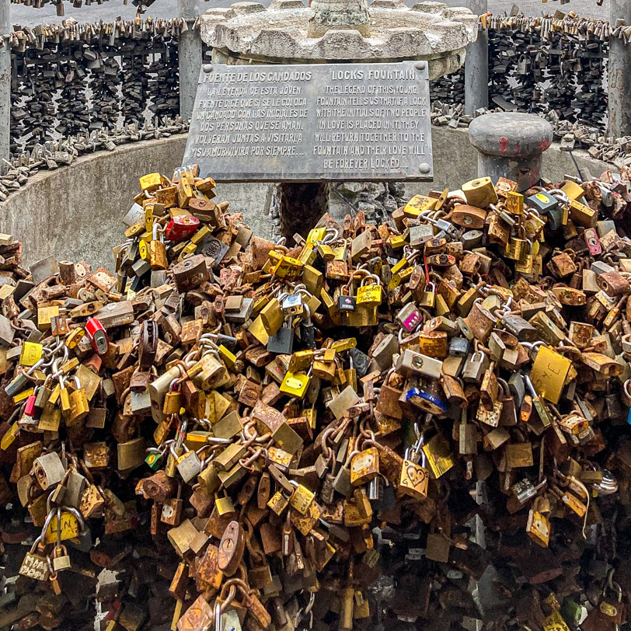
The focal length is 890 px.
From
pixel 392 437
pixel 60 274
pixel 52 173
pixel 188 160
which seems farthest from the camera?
pixel 52 173

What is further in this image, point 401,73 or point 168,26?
point 168,26

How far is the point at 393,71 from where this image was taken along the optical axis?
5391 mm

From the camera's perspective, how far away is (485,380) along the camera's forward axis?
2182 mm

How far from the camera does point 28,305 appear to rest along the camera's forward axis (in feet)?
9.11

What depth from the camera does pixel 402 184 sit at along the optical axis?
23.6 ft

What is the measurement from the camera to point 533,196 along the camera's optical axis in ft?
8.91

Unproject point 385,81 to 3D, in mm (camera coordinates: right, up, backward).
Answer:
(414, 1390, -5328)

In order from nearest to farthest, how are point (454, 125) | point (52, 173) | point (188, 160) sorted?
point (188, 160), point (52, 173), point (454, 125)

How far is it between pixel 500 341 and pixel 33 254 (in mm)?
4680

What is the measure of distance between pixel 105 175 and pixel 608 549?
5355 millimetres

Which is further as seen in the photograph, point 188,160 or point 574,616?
point 188,160

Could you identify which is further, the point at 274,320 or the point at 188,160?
the point at 188,160

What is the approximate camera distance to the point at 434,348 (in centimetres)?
227

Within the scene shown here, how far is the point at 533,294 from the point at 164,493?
1.15 metres

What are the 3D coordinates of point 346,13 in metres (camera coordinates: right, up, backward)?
(0.23, 2.20, -6.58)

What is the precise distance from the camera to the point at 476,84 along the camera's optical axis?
886 cm

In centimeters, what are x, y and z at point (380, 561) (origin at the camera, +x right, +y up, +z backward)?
(19, -72, -258)

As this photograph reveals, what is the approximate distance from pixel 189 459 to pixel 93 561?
0.51m

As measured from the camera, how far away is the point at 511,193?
2.62 m

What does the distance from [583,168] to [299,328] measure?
499 centimetres

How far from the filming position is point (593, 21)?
8.05 meters

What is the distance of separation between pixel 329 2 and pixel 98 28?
248 centimetres
